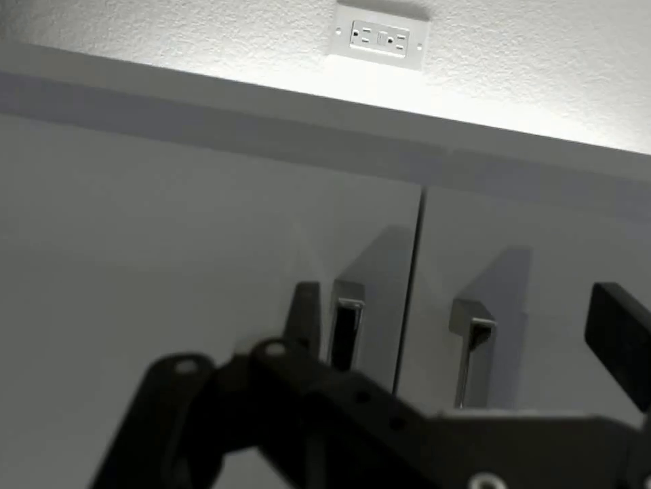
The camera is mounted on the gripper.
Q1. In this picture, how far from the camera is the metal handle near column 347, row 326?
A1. 8.6 inches.

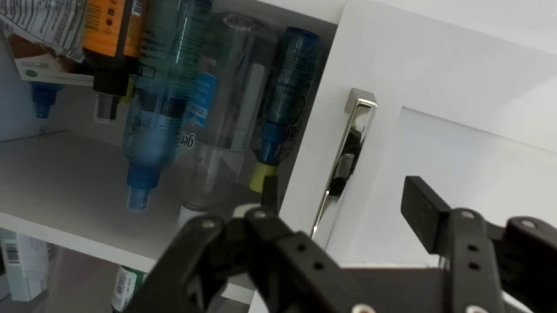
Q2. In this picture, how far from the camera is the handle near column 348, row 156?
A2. 7.7 inches.

